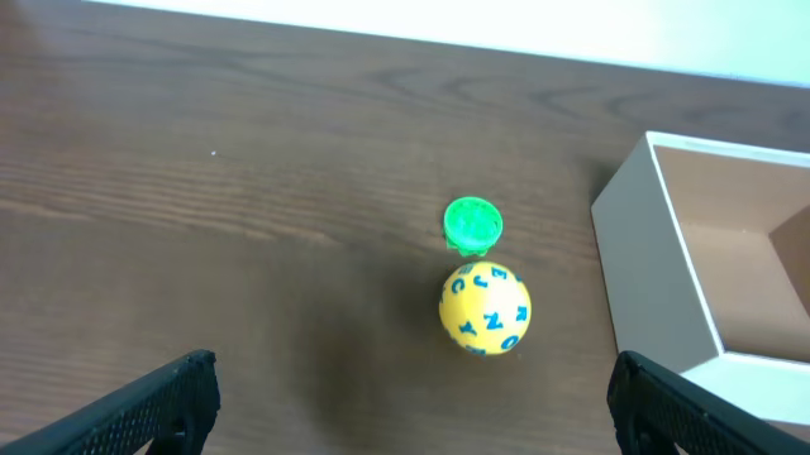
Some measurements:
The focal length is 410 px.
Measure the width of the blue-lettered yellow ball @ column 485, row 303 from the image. 6.3 centimetres
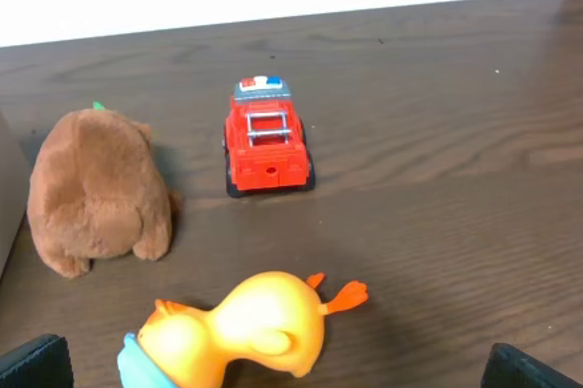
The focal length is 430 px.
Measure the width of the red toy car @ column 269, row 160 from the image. 5.7 centimetres
